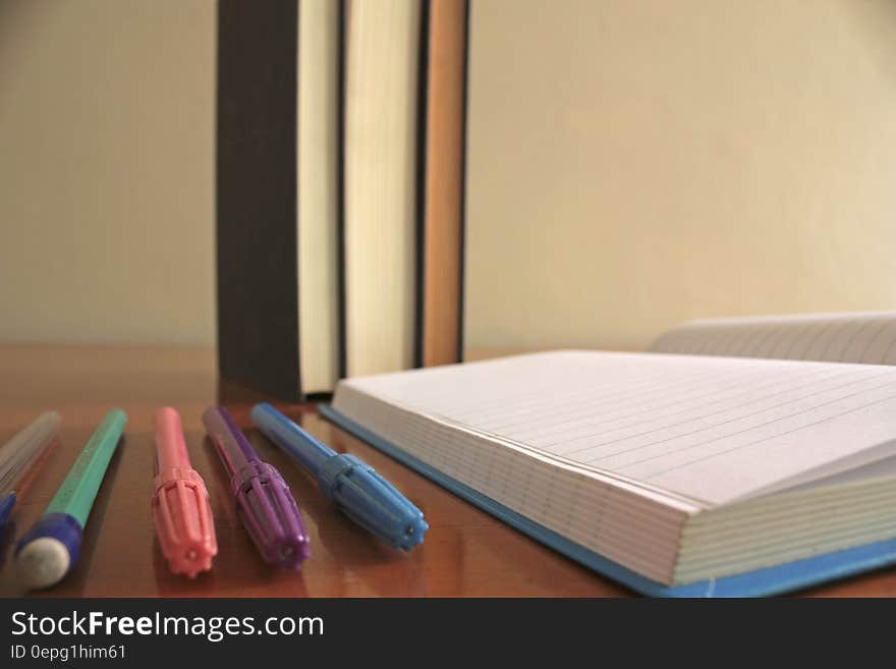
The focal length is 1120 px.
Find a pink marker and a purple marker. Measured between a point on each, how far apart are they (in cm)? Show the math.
Pink marker: pixel (181, 502), depth ≈ 27.5 cm
Purple marker: pixel (260, 494), depth ≈ 29.6 cm
Gap across the image ≈ 1.6 cm
Depth gap = 29.6 − 27.5 = 2.1 cm
Straight-line distance = √(gap across the image² + depth gap²) = √(1.6² + 2.1²) = 2.6 cm
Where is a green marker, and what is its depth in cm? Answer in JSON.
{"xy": [68, 509], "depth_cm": 27.8}
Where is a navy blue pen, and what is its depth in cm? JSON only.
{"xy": [347, 482], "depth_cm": 31.8}
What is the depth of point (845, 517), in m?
0.28
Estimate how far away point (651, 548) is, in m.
0.26
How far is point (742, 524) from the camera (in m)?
0.26
